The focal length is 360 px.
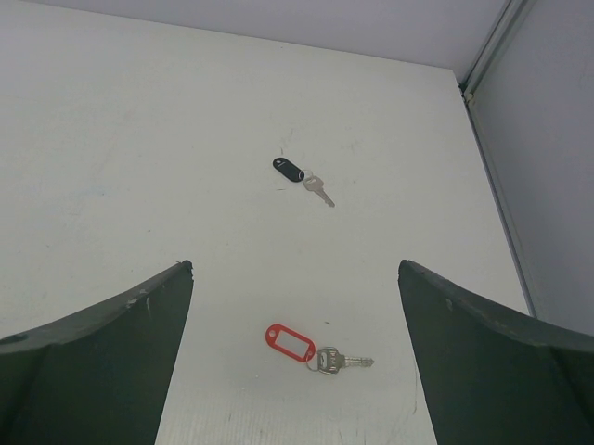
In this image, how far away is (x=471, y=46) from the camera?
0.62 meters

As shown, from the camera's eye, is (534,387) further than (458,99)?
No

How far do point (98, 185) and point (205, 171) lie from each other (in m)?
0.12

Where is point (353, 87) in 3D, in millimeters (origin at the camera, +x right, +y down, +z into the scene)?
(90, -228, 588)

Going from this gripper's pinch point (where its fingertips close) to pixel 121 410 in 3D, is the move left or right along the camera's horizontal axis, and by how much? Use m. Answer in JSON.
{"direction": "left", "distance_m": 0.043}

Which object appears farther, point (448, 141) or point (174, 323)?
point (448, 141)

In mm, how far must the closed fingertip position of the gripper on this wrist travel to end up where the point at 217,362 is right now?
210

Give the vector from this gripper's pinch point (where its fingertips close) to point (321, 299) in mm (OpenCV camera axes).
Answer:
(25, 56, 217)

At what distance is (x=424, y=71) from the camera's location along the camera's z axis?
2.113 feet

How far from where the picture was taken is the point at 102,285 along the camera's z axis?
347mm

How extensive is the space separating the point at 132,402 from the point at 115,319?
0.086 ft

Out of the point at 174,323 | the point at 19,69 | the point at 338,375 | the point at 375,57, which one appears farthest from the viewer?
the point at 375,57

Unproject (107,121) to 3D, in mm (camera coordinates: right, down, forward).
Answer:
(-253, -140, 475)

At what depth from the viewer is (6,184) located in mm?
398

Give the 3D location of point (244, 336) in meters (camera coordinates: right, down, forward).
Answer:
(-0.050, 0.102, 0.335)

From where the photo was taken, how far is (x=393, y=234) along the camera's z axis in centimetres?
42.5

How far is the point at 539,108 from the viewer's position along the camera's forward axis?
495 mm

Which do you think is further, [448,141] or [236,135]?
[448,141]

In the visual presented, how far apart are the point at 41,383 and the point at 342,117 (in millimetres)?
526

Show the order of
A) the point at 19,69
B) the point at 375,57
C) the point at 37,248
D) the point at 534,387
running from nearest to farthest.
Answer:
1. the point at 534,387
2. the point at 37,248
3. the point at 19,69
4. the point at 375,57

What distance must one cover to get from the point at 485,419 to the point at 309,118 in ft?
1.61

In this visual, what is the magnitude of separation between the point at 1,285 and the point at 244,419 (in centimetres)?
25.8

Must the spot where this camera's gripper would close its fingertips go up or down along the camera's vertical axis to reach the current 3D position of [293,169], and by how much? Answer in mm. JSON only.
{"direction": "up", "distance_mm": 91}

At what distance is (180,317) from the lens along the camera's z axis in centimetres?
13.5

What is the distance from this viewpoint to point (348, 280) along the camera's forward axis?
38.2cm

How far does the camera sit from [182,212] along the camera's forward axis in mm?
406

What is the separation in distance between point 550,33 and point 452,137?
0.18 m
